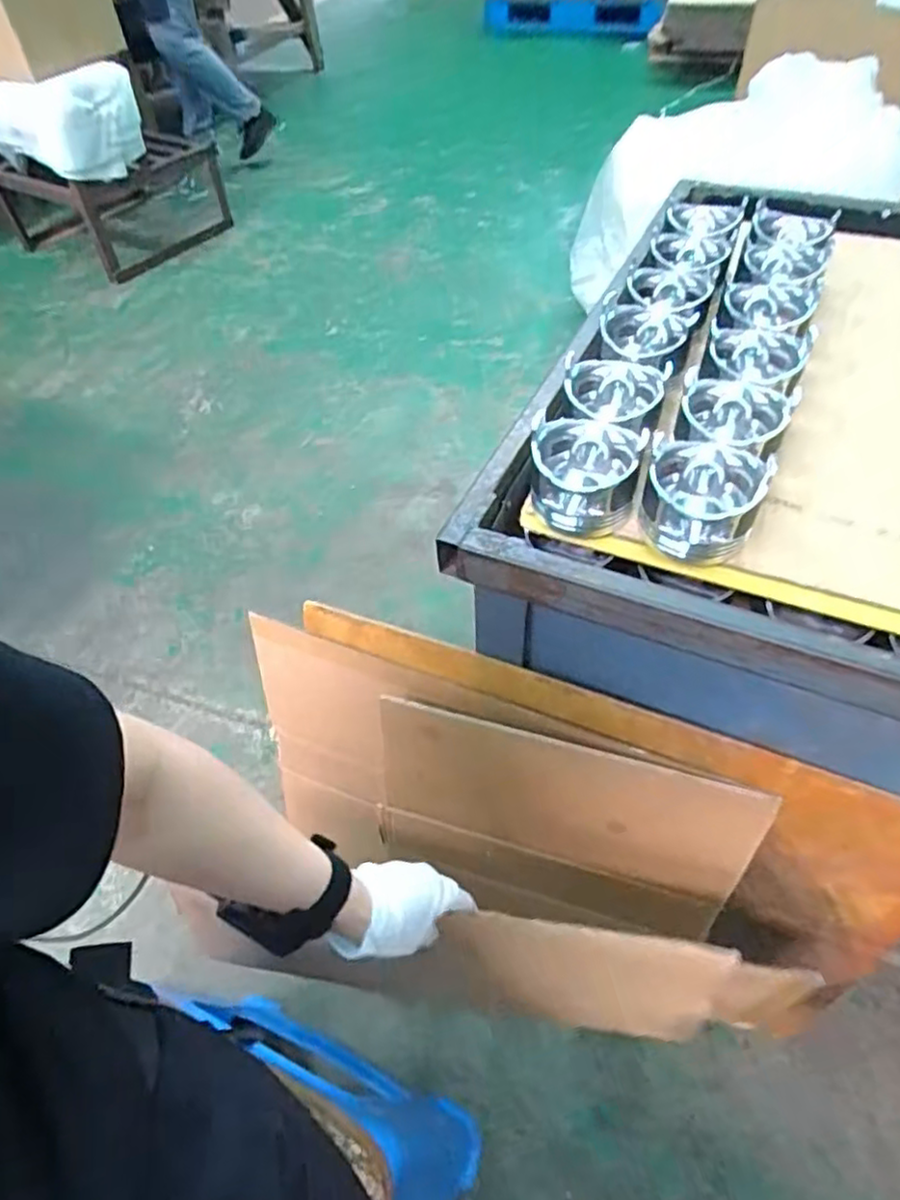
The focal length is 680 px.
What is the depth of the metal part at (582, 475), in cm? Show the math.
Edges: (590, 419), (590, 538)
Physical size ≈ 9.9 cm
Size in the image = 538 - 419 = 119 px
Depth = focal length × physical size / size in the image = 680 × 9.9 / 119 = 56.6 cm
